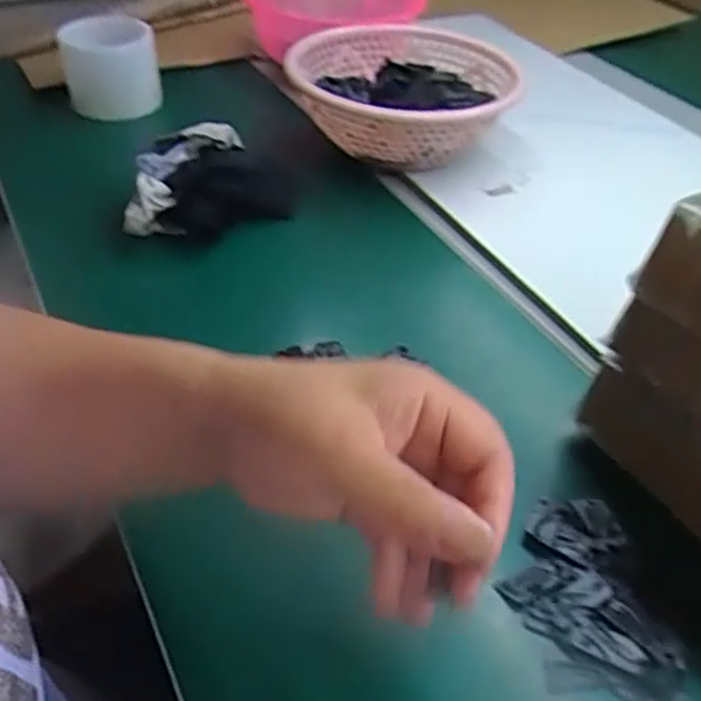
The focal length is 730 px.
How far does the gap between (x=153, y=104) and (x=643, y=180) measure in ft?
1.61

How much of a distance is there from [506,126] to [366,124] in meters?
0.16

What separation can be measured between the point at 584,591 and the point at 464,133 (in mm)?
373

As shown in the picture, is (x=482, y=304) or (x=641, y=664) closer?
(x=641, y=664)

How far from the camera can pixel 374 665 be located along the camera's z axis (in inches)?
13.79

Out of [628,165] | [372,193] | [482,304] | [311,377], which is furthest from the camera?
[628,165]

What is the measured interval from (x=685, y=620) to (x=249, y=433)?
23.1cm

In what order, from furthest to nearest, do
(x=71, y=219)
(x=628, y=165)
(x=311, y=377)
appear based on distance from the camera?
(x=71, y=219)
(x=628, y=165)
(x=311, y=377)

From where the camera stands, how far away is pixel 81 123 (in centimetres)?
72.4

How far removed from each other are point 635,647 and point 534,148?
495 millimetres

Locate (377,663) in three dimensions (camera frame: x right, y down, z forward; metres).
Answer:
(0.013, 0.150, 0.352)

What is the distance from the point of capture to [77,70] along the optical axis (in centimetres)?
67.6

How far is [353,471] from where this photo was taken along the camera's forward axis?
250 mm

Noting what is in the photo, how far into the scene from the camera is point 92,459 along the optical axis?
32.2cm

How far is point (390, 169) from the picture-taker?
0.62 m

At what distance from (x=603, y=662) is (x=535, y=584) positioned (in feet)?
0.15

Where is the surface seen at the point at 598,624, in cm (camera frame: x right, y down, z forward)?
(11.6, 12.8, 34.2)

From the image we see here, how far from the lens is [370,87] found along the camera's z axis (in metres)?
0.69

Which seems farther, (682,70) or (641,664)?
(682,70)

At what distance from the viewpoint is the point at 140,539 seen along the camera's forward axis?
388 millimetres

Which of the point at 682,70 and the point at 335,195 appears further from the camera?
the point at 682,70

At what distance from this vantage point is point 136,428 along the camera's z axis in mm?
309

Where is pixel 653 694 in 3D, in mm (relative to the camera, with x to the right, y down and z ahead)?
(134, 152, 323)
